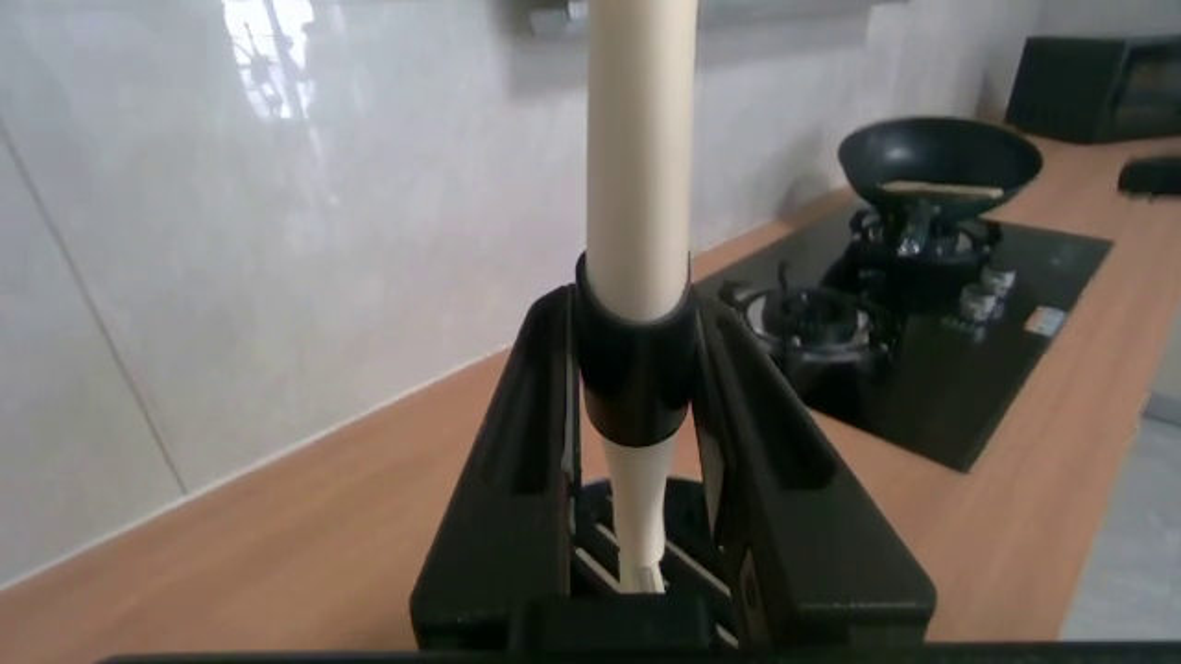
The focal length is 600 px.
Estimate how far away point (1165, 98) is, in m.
1.272
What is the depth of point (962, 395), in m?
0.570
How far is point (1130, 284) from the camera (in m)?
0.742
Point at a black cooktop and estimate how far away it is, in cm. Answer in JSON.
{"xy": [905, 338], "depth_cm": 66.2}
